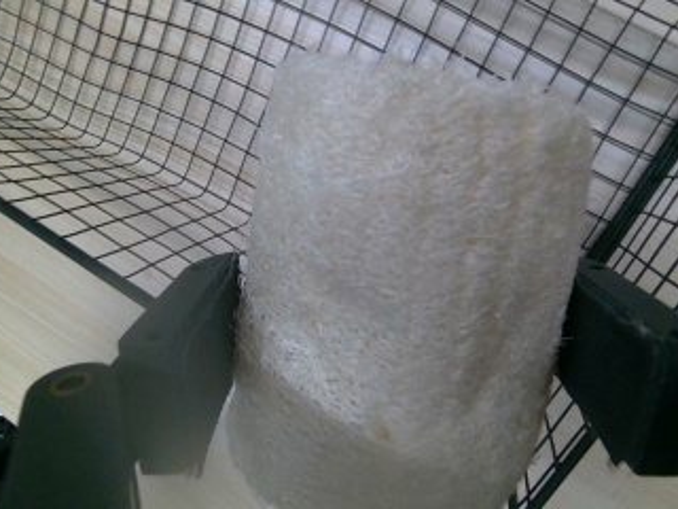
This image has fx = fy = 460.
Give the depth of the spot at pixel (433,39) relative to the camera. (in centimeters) 17.5 centimeters
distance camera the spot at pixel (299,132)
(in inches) 2.7 inches
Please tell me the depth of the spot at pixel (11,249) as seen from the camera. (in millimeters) 279 millimeters
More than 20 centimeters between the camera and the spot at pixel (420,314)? nope
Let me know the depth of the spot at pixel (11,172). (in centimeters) 26.8 centimeters
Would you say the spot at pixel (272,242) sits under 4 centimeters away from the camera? nope
